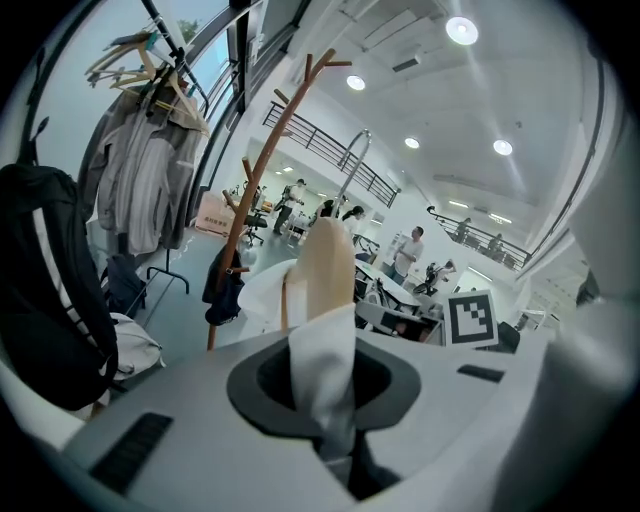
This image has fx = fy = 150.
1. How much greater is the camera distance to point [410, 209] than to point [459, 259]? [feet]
approx. 4.9 feet
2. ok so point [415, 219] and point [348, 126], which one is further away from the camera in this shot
point [415, 219]
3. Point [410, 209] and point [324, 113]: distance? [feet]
approx. 15.7 feet
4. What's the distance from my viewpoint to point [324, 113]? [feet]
approx. 12.5 feet
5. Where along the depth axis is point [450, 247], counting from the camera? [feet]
approx. 13.9 feet
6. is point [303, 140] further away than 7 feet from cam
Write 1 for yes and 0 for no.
1
